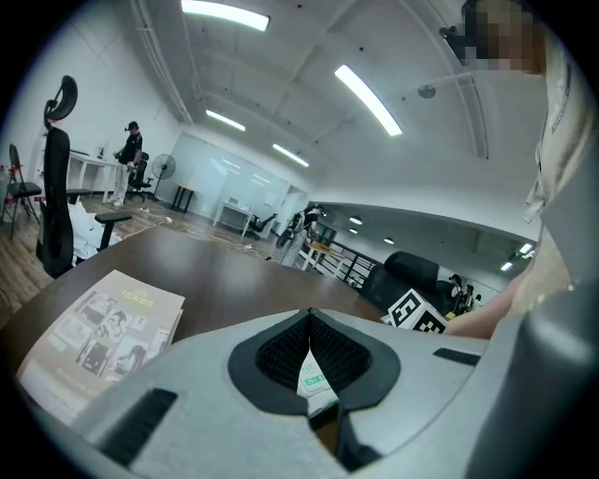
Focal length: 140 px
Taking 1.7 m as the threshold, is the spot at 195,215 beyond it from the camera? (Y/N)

Y

